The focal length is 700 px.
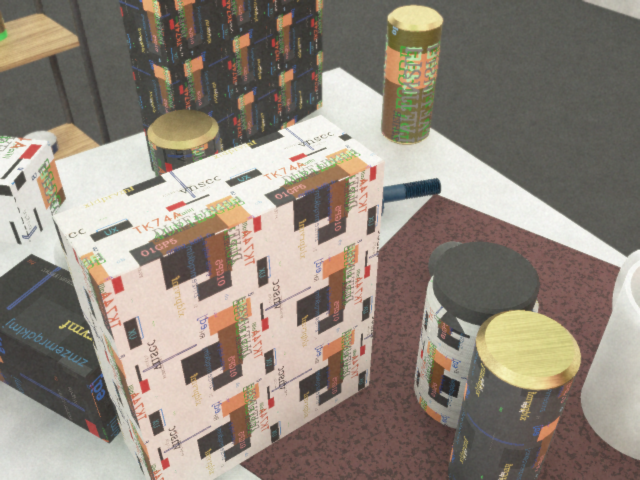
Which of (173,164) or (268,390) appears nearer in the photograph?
(268,390)

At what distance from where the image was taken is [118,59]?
9.099ft

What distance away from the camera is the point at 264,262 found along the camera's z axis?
1.195 feet

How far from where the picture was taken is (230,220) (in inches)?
13.34

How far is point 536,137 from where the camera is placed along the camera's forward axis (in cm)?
234.2

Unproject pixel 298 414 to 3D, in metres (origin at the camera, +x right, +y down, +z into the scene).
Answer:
(-0.014, 0.117, 0.469)

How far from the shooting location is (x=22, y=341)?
0.45 meters

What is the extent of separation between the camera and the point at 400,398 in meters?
0.50

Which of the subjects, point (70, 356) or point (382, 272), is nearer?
point (70, 356)

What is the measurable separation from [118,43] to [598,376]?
277.1cm

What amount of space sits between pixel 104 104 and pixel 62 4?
97.7 centimetres

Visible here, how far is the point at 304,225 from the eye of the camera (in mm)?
367

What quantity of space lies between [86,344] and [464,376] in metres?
0.24

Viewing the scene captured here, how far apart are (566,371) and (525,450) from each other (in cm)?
5.9

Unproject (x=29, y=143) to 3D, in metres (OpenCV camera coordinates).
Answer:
(-0.261, -0.087, 0.630)

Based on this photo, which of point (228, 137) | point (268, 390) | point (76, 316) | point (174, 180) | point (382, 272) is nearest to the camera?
point (174, 180)

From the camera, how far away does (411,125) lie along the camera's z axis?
72.8cm
